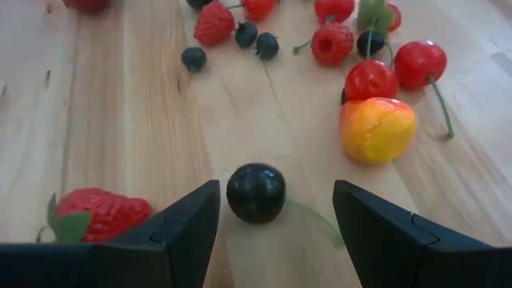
If the image is split into two equal columns numbered 0 and 1 from the right, which holds the strawberry located at <94, 214>, column 1 or column 0?

Column 1.

If a text caption were centered exactly between the dark round berry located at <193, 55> and the orange-yellow fruit located at <378, 119>, on which side of the caption would the dark round berry be: left or right?

Left.

If the camera faces along -z, as in OpenGL, which would have the larger z coordinate, the dark round berry or the strawberry located at <94, 214>?

The strawberry.

To make the dark round berry bump the strawberry located at <94, 214> by a sideways shove, should the shove go rightward or leftward, as the camera sees it?

Leftward.

If a waterline drawn on the image rose steadily from its bottom edge, which of the orange-yellow fruit located at <378, 119> or the dark round berry would it reach first?

The orange-yellow fruit.

